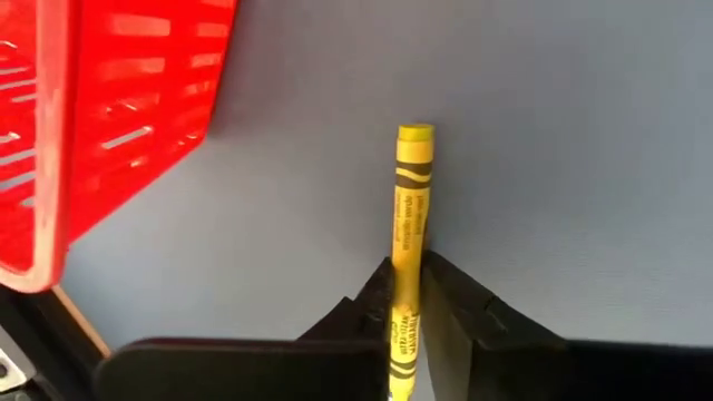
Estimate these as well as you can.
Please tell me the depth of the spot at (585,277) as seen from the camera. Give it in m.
0.097 metres

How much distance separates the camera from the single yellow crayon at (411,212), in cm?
9.4 centimetres

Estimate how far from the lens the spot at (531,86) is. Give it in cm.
8.3 centimetres

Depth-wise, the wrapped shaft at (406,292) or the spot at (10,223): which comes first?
The spot at (10,223)

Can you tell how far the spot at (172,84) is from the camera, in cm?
7.9 centimetres

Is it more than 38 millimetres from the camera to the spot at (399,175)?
Yes

